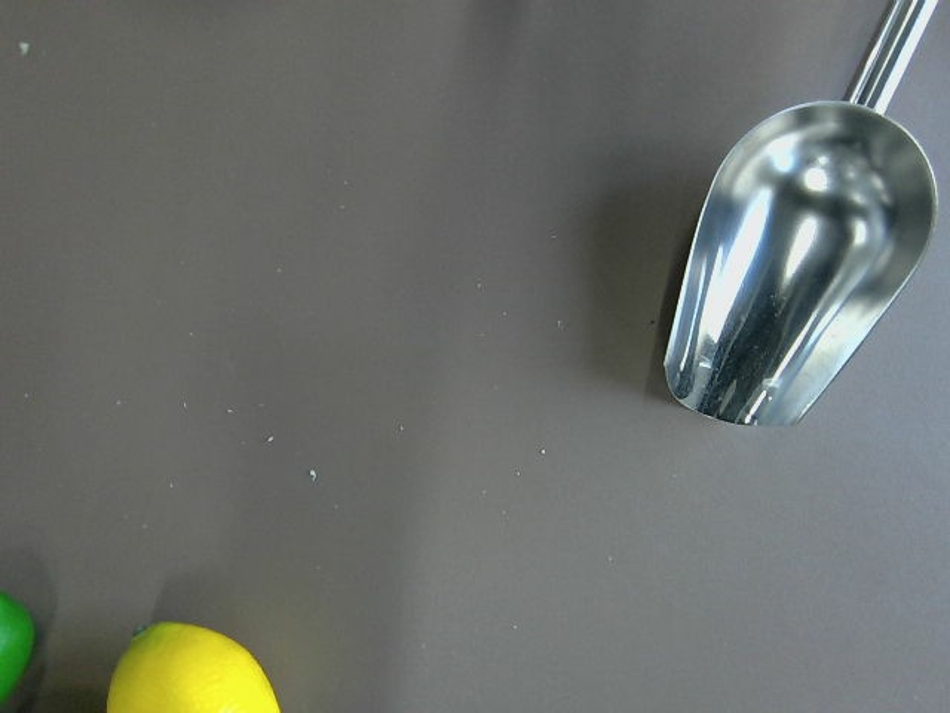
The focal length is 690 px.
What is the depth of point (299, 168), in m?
0.337
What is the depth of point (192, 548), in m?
0.337
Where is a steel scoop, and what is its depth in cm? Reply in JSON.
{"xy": [817, 226], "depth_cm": 31.4}
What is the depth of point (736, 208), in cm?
30.7
